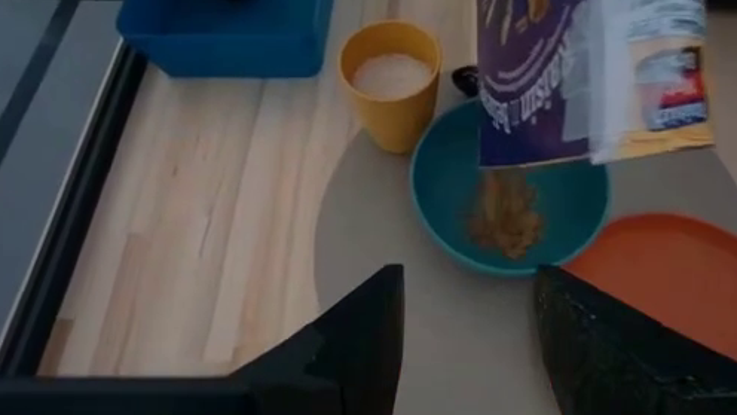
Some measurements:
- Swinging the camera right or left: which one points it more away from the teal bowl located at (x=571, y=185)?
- left
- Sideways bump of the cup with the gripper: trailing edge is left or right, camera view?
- right
